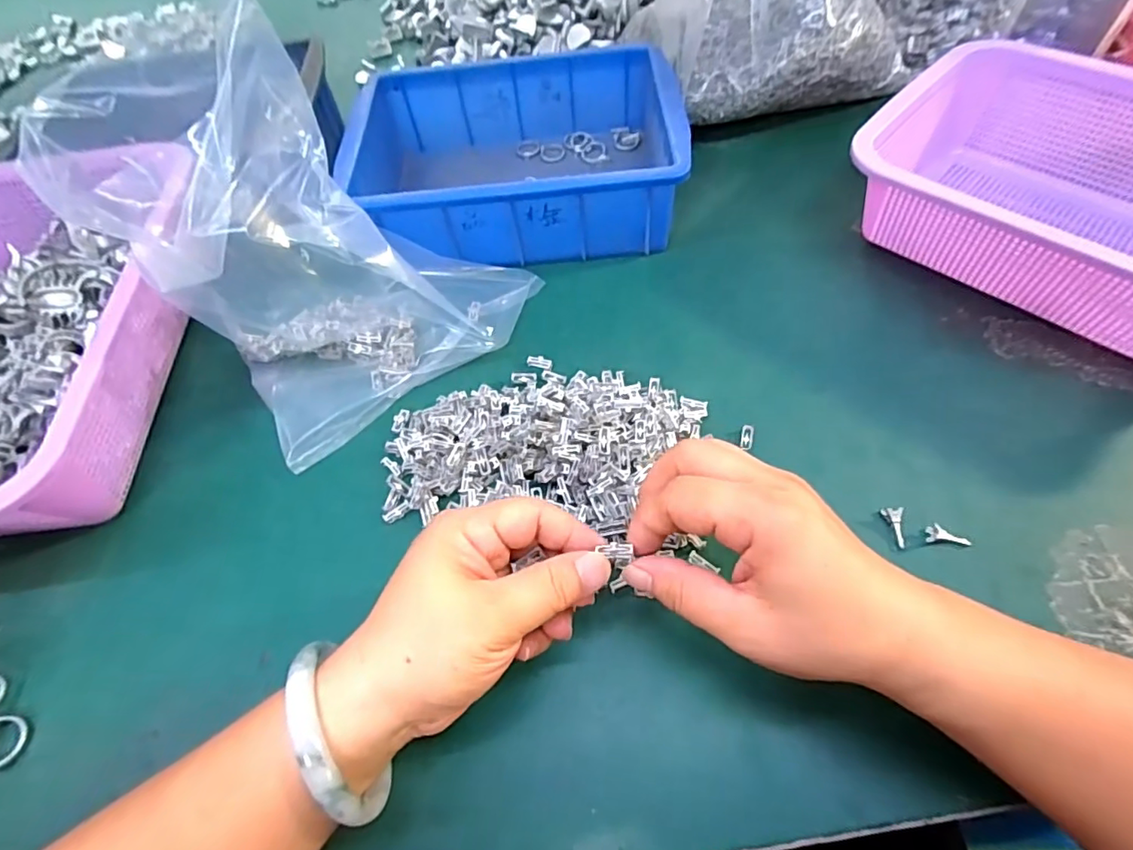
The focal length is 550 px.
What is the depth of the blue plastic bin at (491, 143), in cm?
43.0
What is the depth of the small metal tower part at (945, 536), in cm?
28.3
